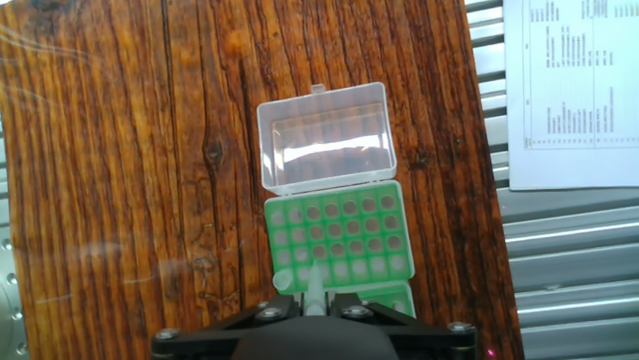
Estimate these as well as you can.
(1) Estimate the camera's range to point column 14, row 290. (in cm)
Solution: I'd say 59.4 cm.
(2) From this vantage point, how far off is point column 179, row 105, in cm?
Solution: Close to 56.3 cm.
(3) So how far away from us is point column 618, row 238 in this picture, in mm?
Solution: It's roughly 490 mm from the lens.
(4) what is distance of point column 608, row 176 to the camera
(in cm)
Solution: About 48.8 cm from the camera.
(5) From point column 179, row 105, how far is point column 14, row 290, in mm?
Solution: Best guess: 330 mm.
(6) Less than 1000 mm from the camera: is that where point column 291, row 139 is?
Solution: yes
